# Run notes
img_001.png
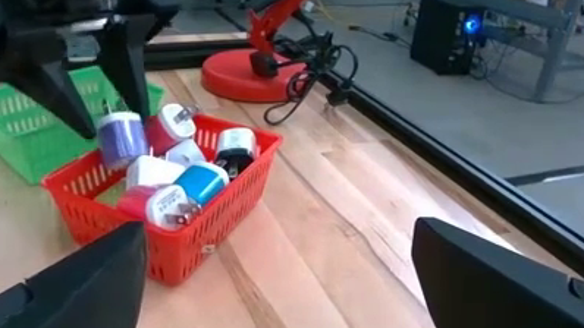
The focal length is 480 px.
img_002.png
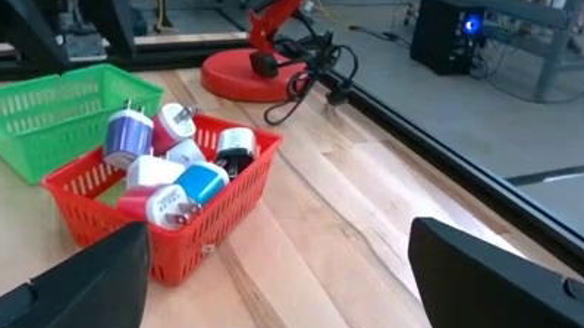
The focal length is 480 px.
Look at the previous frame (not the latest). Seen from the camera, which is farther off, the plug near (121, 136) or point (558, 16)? Point (558, 16).
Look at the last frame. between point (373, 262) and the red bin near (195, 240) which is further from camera Point (373, 262).
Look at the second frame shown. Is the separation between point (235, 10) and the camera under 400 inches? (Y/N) Y.
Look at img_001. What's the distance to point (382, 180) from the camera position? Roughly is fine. Roughly 18 inches.
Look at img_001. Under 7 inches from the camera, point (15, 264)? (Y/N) N.
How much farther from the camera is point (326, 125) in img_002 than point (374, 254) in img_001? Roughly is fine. 8 inches.
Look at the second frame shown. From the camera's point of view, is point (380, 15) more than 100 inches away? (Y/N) Y.
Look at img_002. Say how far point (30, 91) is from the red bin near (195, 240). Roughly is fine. Roughly 11 inches.
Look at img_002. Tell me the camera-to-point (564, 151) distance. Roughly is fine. Roughly 98 inches.
